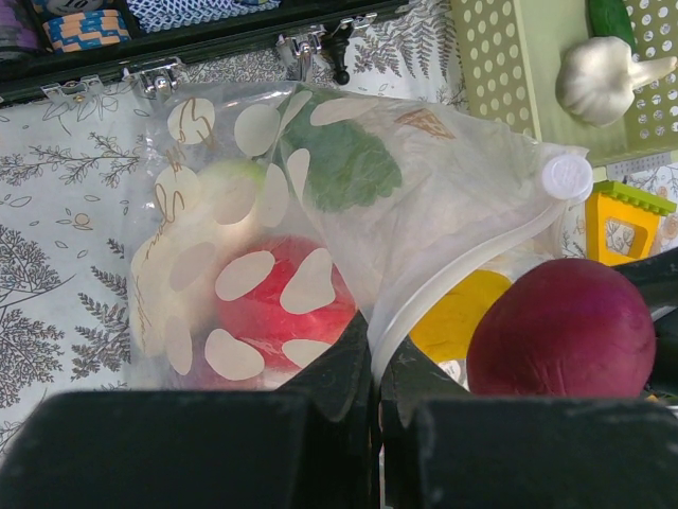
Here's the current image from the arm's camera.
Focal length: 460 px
* **estimated depth of pixel [172, 36] (cm):** 27.5
* **farther from lens, pixel [121, 126] or pixel [540, 38]:** pixel [540, 38]
* **pixel [38, 156] distance from viewpoint (cm):** 28.9
